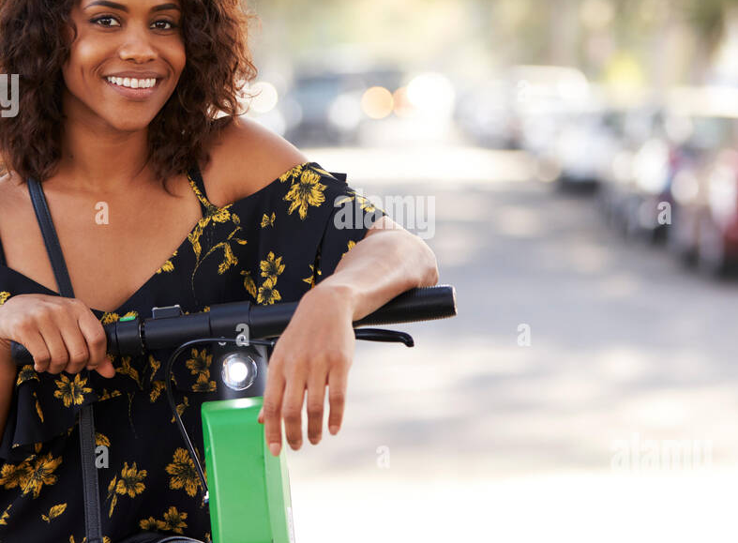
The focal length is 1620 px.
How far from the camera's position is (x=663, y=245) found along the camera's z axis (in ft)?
64.0

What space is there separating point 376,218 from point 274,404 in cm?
57

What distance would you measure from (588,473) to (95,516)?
5.64 meters

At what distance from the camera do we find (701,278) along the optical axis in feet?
51.8

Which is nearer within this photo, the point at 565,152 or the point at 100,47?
the point at 100,47

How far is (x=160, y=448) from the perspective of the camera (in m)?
2.24

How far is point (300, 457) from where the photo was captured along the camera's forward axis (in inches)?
314

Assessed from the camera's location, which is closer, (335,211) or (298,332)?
(298,332)

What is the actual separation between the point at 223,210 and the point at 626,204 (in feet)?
61.1

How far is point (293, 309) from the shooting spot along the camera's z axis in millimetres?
2054

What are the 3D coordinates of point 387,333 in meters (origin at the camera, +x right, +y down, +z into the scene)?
(0.02, 0.08, 2.12)

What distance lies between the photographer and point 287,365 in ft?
6.23

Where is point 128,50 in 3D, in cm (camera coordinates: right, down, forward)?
(-35, -32, 233)

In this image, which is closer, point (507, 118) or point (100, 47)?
point (100, 47)

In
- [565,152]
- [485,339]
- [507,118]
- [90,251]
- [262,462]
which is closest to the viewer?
[262,462]

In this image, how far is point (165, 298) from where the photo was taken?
229 centimetres

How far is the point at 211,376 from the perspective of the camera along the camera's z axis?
2.26m

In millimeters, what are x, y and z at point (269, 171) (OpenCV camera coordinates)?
(-149, -150, 2426)

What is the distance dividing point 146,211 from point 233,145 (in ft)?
0.58

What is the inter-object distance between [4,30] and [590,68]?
183ft

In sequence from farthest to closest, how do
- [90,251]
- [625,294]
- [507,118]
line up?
[507,118] > [625,294] > [90,251]

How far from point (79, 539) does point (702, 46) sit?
3177 cm

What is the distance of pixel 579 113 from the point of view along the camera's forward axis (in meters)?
28.9
